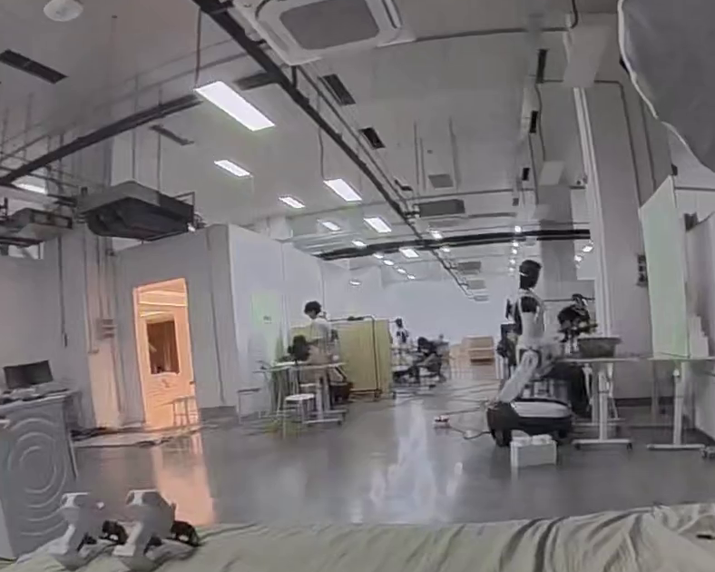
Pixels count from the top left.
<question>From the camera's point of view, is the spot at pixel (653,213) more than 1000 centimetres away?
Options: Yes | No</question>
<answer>No</answer>
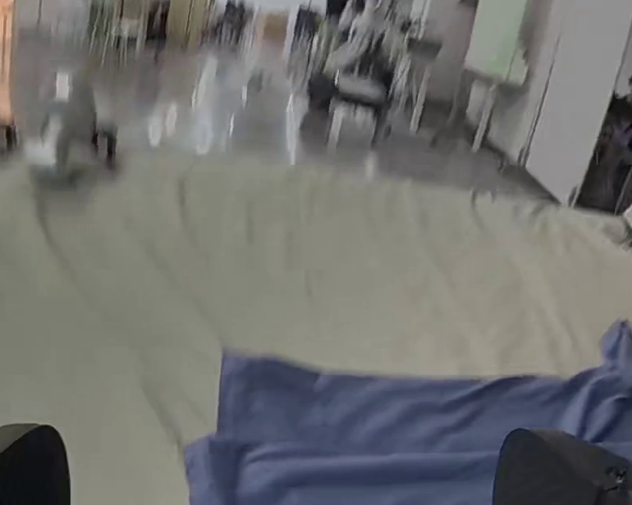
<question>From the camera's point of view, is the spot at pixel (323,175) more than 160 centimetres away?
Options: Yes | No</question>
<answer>No</answer>
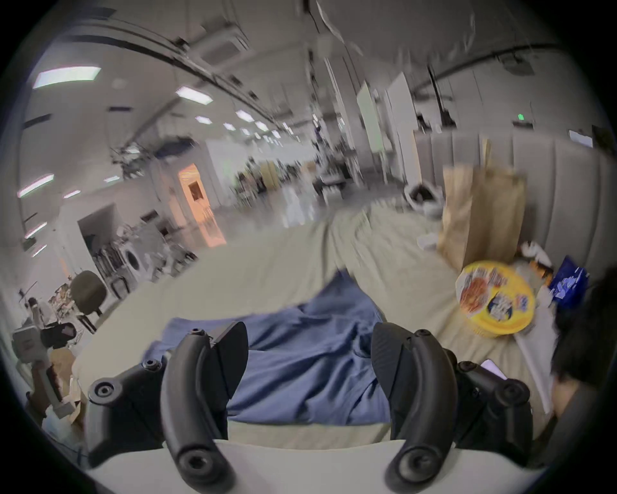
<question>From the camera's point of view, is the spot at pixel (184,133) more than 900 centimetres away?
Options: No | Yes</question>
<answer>No</answer>
